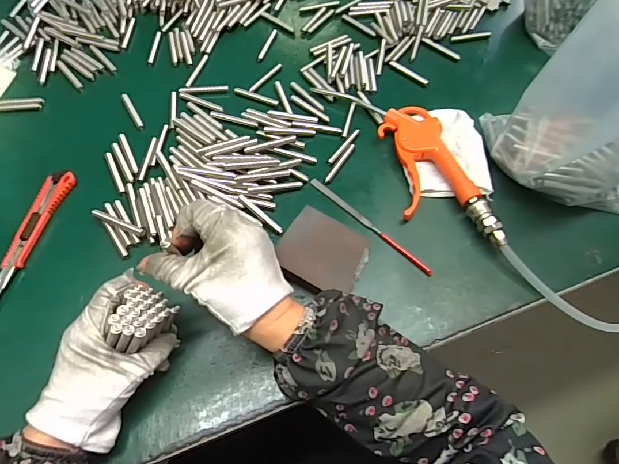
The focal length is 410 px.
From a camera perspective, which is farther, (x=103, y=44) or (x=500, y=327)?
(x=500, y=327)

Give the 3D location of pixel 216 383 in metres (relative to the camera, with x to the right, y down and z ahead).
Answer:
(-0.079, 0.130, 0.358)

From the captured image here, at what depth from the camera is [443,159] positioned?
17.11 inches

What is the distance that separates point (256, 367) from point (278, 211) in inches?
6.28

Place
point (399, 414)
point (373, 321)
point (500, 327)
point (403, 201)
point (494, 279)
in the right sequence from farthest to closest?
point (500, 327)
point (403, 201)
point (494, 279)
point (373, 321)
point (399, 414)

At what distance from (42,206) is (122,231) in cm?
8.9

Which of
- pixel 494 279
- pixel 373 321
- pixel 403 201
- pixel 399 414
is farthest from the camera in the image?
pixel 403 201

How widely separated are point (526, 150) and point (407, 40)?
0.856ft

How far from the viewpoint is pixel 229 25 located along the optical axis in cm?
56.8

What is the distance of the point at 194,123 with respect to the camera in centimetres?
48.7

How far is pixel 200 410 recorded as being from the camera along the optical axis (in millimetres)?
347

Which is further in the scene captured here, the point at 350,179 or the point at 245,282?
the point at 350,179

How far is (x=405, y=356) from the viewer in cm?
30.8

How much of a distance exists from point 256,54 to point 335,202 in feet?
0.83

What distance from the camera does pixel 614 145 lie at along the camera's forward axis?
0.38 m

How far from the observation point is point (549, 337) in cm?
117.4

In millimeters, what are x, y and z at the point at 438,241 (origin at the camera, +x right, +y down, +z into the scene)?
(134, 10, 415)

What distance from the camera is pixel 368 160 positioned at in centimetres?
46.6

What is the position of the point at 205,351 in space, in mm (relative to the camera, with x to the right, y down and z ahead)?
(-92, 106, 371)

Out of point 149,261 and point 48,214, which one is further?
point 48,214

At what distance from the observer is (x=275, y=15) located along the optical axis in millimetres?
585

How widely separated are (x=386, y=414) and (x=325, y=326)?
0.08 meters

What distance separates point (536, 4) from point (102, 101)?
22.88 inches
